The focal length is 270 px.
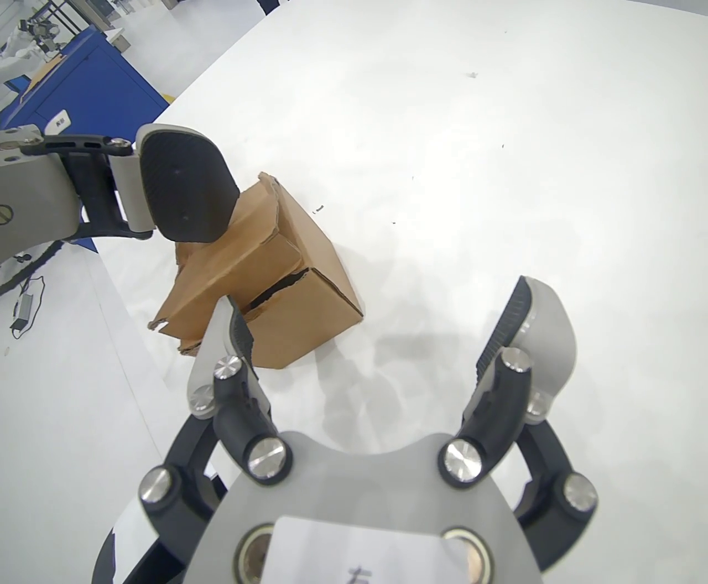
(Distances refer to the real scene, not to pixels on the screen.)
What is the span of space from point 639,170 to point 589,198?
4.3 cm

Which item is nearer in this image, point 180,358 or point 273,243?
point 273,243

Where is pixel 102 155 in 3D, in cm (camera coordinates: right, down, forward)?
(-11.4, -5.3, 10.4)

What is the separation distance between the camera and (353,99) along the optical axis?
30.5 cm

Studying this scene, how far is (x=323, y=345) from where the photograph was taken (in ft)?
0.628

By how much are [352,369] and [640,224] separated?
8.13 inches

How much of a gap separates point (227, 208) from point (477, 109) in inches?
9.31

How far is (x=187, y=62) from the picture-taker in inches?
92.88

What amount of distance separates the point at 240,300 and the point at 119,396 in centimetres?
149.8

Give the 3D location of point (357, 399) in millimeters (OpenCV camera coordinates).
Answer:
(-4, 78, 170)

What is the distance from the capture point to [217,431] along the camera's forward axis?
6.6 cm

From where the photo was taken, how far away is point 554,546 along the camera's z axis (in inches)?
1.96

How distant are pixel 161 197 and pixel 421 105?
25.2 cm

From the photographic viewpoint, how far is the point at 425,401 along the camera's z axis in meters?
0.159

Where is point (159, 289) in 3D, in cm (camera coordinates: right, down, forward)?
(-21.5, 1.2, 26.6)

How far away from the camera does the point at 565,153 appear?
0.197 meters

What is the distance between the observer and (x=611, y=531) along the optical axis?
0.362 feet

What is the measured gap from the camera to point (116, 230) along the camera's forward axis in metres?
0.123

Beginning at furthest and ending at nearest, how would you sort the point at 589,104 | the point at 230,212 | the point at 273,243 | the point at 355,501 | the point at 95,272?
1. the point at 95,272
2. the point at 589,104
3. the point at 230,212
4. the point at 273,243
5. the point at 355,501

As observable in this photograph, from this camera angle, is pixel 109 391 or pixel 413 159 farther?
pixel 109 391

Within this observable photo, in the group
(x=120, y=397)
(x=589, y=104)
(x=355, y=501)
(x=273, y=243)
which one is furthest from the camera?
(x=120, y=397)

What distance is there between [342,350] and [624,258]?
186 millimetres
